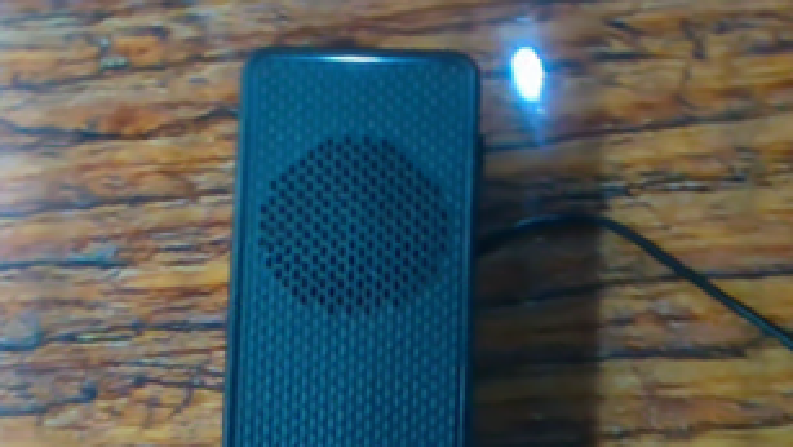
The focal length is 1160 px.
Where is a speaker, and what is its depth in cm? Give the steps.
Position in the image: (347, 406)
Opposite edges: (229, 361), (469, 368)
Span in pixels = √((469 − 229)² + (368 − 361)²) = 240 px
Actual span ≈ 5.6 cm
Distance = focal length × actual span ÷ span in pixels = 1160 × 5.6 ÷ 240 = 27.1 cm
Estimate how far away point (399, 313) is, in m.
0.271
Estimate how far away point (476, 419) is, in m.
0.327
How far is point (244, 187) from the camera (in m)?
0.277
